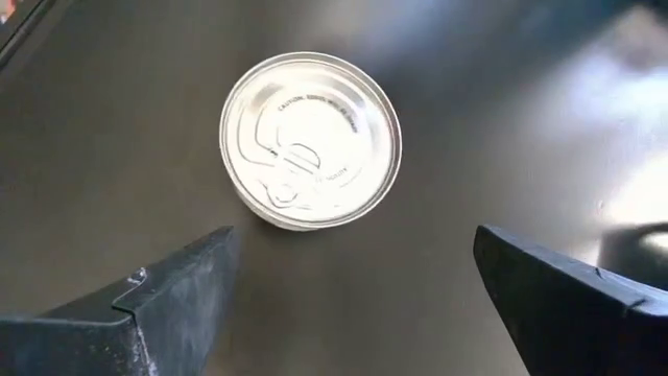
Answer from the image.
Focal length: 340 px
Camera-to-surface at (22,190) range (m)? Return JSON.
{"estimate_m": 0.158}
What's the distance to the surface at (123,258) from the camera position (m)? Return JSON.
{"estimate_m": 0.162}
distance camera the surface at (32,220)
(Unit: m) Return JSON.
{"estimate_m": 0.156}
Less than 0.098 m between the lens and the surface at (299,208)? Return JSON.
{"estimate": false}
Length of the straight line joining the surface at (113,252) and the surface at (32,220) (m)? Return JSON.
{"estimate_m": 0.038}
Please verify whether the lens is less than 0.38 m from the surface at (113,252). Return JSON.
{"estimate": true}
